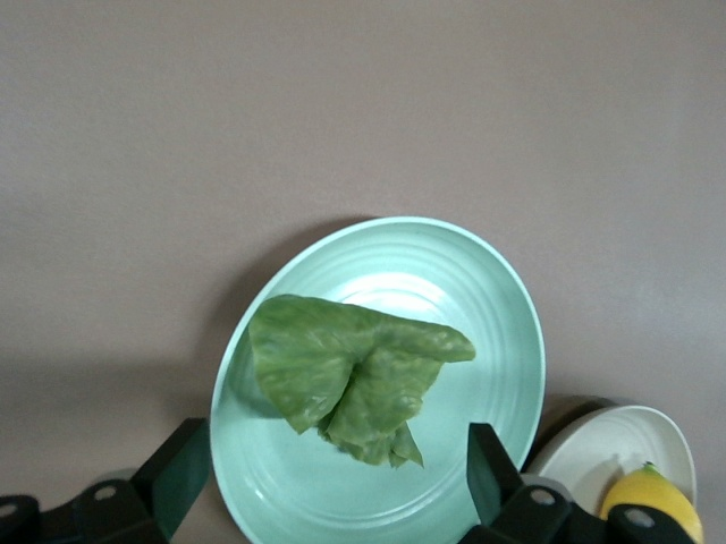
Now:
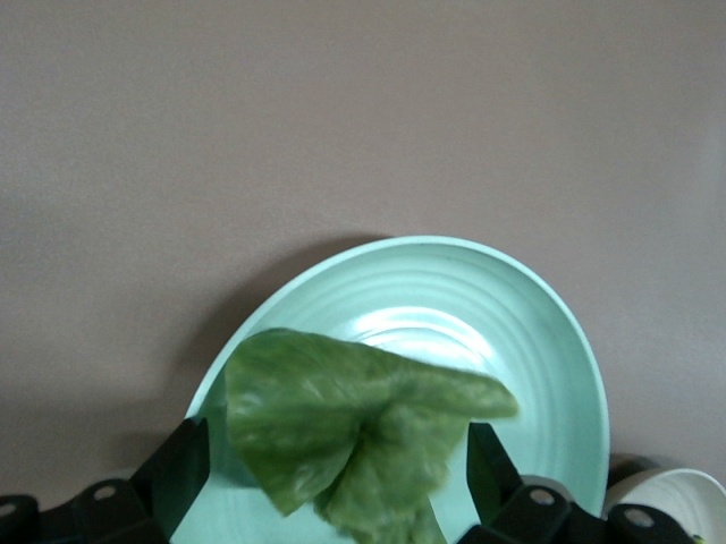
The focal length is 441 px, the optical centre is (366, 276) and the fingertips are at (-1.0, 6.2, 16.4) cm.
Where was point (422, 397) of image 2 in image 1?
[399, 343]
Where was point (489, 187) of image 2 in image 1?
[459, 171]
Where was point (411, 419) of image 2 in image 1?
[391, 361]
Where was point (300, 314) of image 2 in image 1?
[301, 282]
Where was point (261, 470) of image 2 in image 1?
[280, 401]
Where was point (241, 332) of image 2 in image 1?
[258, 300]
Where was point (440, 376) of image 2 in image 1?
[412, 327]
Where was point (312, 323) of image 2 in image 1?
[311, 288]
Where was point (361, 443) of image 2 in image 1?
[353, 379]
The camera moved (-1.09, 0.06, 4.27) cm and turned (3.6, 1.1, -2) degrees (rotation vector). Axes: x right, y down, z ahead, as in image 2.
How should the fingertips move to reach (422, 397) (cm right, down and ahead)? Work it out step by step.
Match in image 1: (399, 343)
Lens distortion: small
Without the rotation = (399, 343) rotated by (-3.6, -1.1, 2) degrees = (388, 373)
Disparity in x = 388 - 422 = -34 px
Pixels from centre = 388 - 366 = 22 px
Depth = (focal length * move right - pixels from centre * move ahead) / disparity = (441 * (-1.09) - 22 * 4.27) / (-34) = (-480.69 - 93.94) / (-34) = -574.63 / (-34) = 16.9 cm
Right of the camera = (x - centre x) * depth / focal length = (422 - 366) * 16.9 / 441 = 2.1 cm
Down from the camera = (y - centre y) * depth / focal length = (397 - 276) * 16.9 / 441 = 4.6 cm
Offset = (right, down, depth) - fingertips = (2.1, 4.6, 16.9) - (-1.0, 6.2, 16.4) = (3.1, -1.6, 0.5) cm
Would closing now pinch that exact spot? maybe
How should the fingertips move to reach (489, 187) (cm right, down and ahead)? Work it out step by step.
Match in image 1: (459, 171)
Lens distortion: small
Without the rotation = (459, 171) rotated by (-3.6, -1.1, 2) degrees = (452, 203)
Disparity in x = 452 - 489 = -37 px
Pixels from centre = 452 - 366 = 86 px
Depth = (focal length * move right - pixels from centre * move ahead) / disparity = (441 * (-1.09) - 86 * 4.27) / (-37) = (-480.69 - 367.22) / (-37) = -847.91 / (-37) = 22.9 cm
Right of the camera = (x - centre x) * depth / focal length = (489 - 366) * 22.9 / 441 = 6.4 cm
Down from the camera = (y - centre y) * depth / focal length = (187 - 276) * 22.9 / 441 = -4.6 cm
Offset = (right, down, depth) - fingertips = (6.4, -4.6, 22.9) - (-1.0, 6.2, 16.4) = (7.4, -10.8, 6.5) cm
Would closing now pinch that exact spot? no
